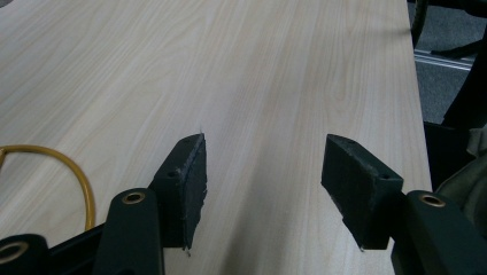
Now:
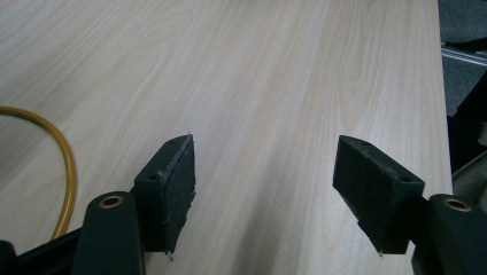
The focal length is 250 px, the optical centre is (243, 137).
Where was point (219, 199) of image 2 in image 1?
[224, 218]
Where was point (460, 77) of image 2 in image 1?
[448, 83]
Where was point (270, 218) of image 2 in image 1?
[271, 232]
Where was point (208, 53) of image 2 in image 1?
[206, 84]
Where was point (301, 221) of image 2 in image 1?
[299, 234]
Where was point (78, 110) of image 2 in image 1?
[92, 144]
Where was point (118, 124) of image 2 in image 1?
[129, 154]
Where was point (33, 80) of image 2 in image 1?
[51, 119]
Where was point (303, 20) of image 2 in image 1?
[290, 48]
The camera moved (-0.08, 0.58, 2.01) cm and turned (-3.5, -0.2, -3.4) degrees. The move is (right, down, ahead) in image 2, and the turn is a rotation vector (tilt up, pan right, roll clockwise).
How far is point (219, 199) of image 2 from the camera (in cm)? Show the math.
In image 1: (224, 218)
Lens distortion: small
Without the rotation = (224, 218) rotated by (3.5, 0.2, 3.4) degrees = (221, 200)
Disparity in x = 221 - 219 = 2 px, too small to triangulate
Depth ≈ 15.3 cm
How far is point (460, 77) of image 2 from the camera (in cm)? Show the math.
In image 1: (448, 83)
Lens distortion: small
Without the rotation = (448, 83) rotated by (3.5, 0.2, 3.4) degrees = (456, 79)
Disparity in x = 456 - 460 = -4 px, too small to triangulate
Depth ≈ 113.5 cm
